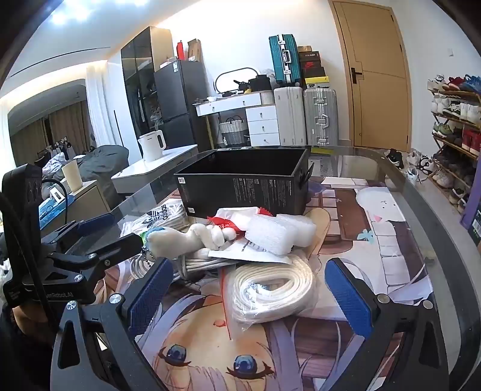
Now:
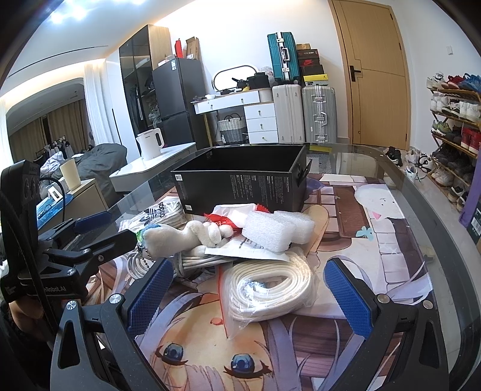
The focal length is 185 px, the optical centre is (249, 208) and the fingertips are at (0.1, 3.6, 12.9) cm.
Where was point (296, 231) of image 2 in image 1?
[299, 234]
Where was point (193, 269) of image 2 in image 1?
[196, 271]
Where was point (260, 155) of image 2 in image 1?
[262, 158]
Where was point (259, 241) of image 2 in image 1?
[261, 244]
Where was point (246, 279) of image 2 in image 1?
[249, 282]
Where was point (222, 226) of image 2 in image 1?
[225, 229]
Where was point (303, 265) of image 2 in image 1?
[305, 267]
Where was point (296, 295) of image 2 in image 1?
[298, 297]
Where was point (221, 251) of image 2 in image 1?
[224, 253]
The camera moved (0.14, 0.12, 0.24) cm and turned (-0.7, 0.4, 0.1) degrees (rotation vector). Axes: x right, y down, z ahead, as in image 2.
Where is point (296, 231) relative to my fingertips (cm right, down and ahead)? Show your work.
In image 1: (299, 234)
Lens distortion: small
Without the rotation = (299, 234) rotated by (0.7, -0.4, -0.1) degrees = (298, 232)
Disparity in x = 298 - 296 = 2 px, too small to triangulate
Depth by eye ~ 16.6 cm
Right of the camera ~ 4.4 cm
Down from the camera ~ 2.1 cm
From the fingertips = (right, down, depth) - fingertips = (4.4, 2.1, 16.6) - (0.1, 3.6, 12.9) = (4.3, -1.5, 3.7) cm
Between the fingers? no
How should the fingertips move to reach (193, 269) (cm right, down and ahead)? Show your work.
In image 1: (196, 271)
Lens distortion: small
Without the rotation = (196, 271) rotated by (0.7, -0.4, -0.1) degrees = (195, 269)
Disparity in x = 195 - 193 = 2 px, too small to triangulate
Depth by eye ~ 16.5 cm
Right of the camera ~ -5.4 cm
Down from the camera ~ 5.8 cm
From the fingertips = (right, down, depth) - fingertips = (-5.4, 5.8, 16.5) - (0.1, 3.6, 12.9) = (-5.5, 2.2, 3.6) cm
Between the fingers? no
